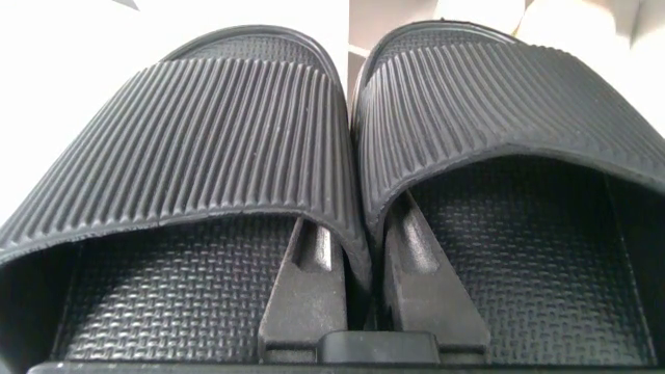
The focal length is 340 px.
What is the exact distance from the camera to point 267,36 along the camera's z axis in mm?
151

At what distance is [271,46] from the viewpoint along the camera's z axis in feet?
0.47

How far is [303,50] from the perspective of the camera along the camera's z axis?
14.4 centimetres
